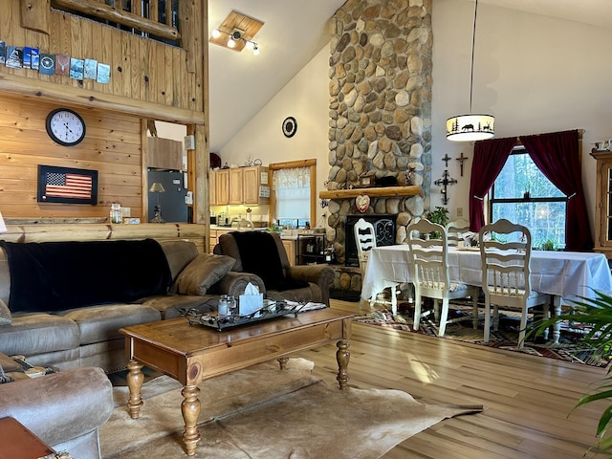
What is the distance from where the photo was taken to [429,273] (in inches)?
174

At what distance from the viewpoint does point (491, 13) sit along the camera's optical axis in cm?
609

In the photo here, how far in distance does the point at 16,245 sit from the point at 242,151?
20.9 feet

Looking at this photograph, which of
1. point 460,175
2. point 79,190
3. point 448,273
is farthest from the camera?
point 460,175

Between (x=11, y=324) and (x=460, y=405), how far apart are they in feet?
8.98

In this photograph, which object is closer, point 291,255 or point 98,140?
point 98,140

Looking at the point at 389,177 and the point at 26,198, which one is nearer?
the point at 26,198

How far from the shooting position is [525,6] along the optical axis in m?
5.53

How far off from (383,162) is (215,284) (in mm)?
3931

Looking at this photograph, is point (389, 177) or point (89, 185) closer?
point (89, 185)

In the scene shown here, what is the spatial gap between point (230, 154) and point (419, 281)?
20.5ft

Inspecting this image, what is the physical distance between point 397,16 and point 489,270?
176 inches

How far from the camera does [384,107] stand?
22.5ft

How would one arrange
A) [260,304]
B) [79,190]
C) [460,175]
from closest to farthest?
[260,304]
[79,190]
[460,175]

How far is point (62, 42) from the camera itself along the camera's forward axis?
12.3ft

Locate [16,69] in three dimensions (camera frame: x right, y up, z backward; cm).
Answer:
(-225, 124, -347)

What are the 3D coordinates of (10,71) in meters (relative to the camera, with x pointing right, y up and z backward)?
(-2.27, 1.22, -3.45)

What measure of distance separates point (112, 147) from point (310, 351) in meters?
3.41

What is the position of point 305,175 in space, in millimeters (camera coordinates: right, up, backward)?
(-9, 997, -8258)

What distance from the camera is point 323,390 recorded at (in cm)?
293

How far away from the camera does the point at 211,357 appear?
220 cm

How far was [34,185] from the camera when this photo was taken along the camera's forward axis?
15.7ft

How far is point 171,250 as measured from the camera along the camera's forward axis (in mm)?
4059
